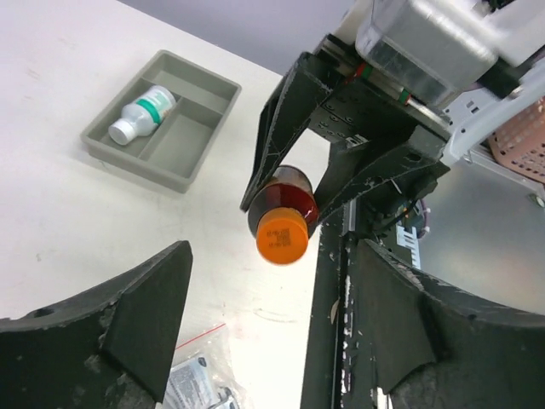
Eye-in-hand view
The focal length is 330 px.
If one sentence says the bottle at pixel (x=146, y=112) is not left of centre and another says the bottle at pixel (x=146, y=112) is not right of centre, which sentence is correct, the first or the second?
The second
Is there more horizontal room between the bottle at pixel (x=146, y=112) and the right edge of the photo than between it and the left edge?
Yes
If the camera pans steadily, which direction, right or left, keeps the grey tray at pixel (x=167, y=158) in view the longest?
Left
